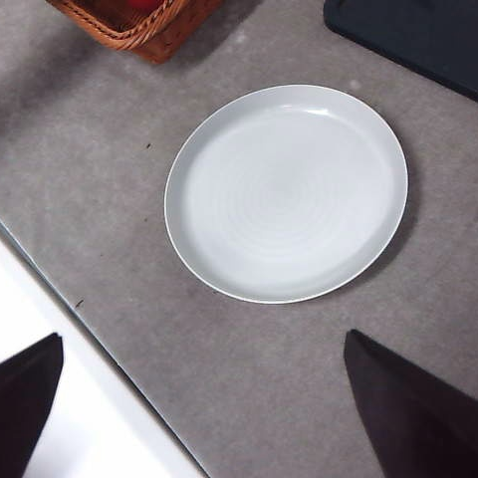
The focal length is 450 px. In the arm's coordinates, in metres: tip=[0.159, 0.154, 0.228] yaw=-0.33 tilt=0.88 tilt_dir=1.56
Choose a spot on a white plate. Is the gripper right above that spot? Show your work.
White plate: pixel (286, 189)
Going straight down, the gripper lands at: (311, 411)
Gap right in the picture ≈ -0.003 m
Gap up in the picture ≈ 0.165 m
Picture right, in the arm's axes = (cos(yaw), sin(yaw)) = (cos(-0.33), sin(-0.33)) = (0.946, -0.324)
Picture up, in the arm's axes = (-sin(yaw), cos(yaw)) = (0.324, 0.946)
Move = gap right × picture right + gap up × picture up = -0.003 × (0.946, -0.324) + 0.165 × (0.324, 0.946) = (0.051, 0.157) m
Target = tip + move = (0.159, 0.154) + (0.051, 0.157) = (0.210, 0.311) m
Distance to move = √(0.051² + 0.157²) = 0.165 m
Lined up (within 0.02 m)? 0.165 ≥ 0.02, so no
